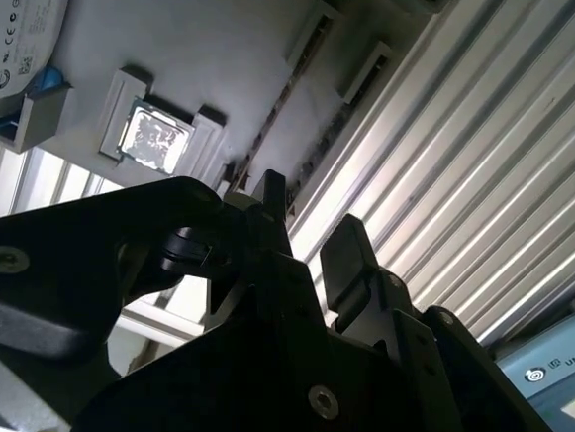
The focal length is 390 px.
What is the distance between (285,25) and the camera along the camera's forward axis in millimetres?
216

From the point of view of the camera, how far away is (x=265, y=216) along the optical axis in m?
0.115

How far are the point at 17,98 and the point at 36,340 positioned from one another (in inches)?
7.57

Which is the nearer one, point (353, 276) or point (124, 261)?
point (124, 261)

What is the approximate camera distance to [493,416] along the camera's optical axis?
8.4 centimetres

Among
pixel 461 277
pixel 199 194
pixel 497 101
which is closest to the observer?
pixel 199 194

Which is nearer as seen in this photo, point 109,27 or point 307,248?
point 109,27

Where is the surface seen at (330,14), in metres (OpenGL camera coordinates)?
(0.021, 0.099, -0.193)

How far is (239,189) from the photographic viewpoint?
0.829 feet

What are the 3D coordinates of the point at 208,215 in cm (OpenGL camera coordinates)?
(-2.1, 0.0, -10.3)

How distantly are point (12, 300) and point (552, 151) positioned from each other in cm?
30.2

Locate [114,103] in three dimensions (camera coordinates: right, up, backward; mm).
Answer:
(-98, 64, -224)

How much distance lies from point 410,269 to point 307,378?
258 mm

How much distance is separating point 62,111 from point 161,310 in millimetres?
168

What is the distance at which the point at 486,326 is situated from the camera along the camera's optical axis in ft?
1.094

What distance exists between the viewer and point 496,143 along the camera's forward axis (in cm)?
25.6

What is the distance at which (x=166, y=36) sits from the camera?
0.217 metres

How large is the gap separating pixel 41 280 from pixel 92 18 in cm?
19.8

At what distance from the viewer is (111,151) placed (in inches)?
9.40

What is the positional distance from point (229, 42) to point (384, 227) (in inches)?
6.37

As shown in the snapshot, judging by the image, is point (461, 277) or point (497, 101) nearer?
point (497, 101)

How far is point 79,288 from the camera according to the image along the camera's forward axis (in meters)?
0.069

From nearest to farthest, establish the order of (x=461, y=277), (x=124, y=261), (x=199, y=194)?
(x=124, y=261), (x=199, y=194), (x=461, y=277)
